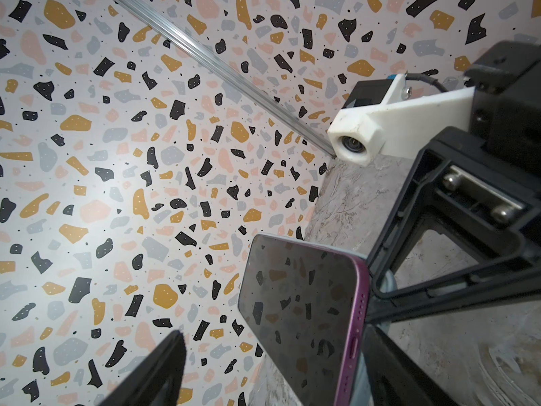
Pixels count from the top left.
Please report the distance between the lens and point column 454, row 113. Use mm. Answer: around 115 millimetres
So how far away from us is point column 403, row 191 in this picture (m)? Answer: around 0.108 metres
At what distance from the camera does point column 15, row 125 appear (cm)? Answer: around 54.2 centimetres
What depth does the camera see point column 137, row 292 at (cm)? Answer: around 58.5 centimetres
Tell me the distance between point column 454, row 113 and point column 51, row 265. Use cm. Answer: around 75.3 centimetres
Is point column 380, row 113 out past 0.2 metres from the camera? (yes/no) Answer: no
